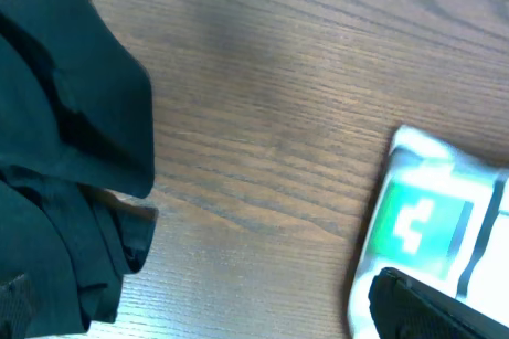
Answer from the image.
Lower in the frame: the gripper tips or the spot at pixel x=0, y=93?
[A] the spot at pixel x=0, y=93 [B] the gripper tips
B
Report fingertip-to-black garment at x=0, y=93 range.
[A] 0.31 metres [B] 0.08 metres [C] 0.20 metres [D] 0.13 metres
C
